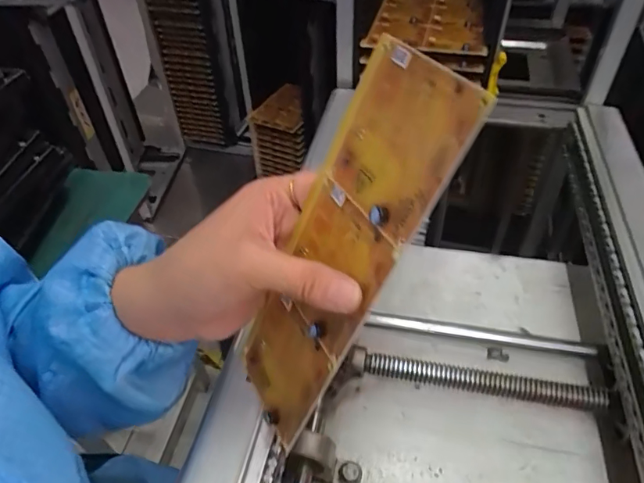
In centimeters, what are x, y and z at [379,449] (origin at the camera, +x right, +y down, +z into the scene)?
(4.7, 17.1, 39.4)

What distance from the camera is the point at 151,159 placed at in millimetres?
1372

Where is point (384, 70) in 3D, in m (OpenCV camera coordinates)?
(0.029, -0.079, 0.221)

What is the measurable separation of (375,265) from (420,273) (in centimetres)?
29.8

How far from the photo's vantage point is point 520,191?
3.679 feet

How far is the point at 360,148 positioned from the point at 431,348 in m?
0.288

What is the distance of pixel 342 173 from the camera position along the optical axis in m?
0.236

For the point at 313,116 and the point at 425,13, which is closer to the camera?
the point at 425,13

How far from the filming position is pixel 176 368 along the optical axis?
29.2 centimetres

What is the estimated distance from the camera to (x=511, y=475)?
0.378m

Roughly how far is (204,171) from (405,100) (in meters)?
1.264

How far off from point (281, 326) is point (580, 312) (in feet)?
1.150

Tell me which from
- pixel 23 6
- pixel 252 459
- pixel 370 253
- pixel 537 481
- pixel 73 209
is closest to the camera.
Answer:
pixel 370 253

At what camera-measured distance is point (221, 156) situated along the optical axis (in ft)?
4.563

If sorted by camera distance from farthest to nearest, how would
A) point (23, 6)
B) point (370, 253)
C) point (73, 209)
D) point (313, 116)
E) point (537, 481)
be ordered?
point (313, 116)
point (23, 6)
point (73, 209)
point (537, 481)
point (370, 253)

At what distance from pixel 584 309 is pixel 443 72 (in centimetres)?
38.2

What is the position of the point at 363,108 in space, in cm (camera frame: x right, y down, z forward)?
(2.0, -6.4, 22.8)

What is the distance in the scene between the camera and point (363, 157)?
0.745 feet

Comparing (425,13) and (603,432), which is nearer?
(603,432)

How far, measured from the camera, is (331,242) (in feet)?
0.804

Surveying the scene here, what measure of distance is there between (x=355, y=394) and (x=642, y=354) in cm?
22.5

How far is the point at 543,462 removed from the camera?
0.383m

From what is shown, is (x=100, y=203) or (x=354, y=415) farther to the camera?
(x=100, y=203)
